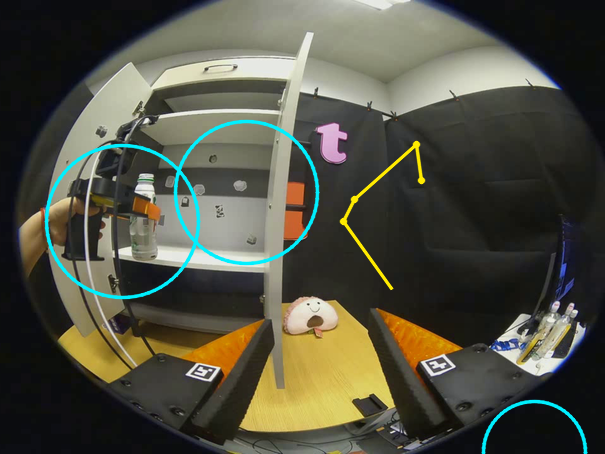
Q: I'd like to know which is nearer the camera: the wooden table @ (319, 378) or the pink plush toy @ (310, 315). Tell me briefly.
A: The wooden table, it seems.
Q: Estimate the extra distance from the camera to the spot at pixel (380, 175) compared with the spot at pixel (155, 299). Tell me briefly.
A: About 21.0 inches further away.
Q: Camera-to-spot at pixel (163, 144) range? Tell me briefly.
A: The camera is 23.1 inches from the spot at pixel (163, 144).
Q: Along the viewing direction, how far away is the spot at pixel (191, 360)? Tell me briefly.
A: Estimated at 2.8 inches.
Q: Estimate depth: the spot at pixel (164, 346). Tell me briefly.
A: The spot at pixel (164, 346) sits about 16.0 inches away.
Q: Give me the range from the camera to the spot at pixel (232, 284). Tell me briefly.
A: About 30.0 inches.
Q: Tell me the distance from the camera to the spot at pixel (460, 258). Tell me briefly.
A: The camera is 27.6 inches from the spot at pixel (460, 258).
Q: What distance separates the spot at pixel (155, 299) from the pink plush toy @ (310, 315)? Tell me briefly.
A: Close to 21.1 inches.
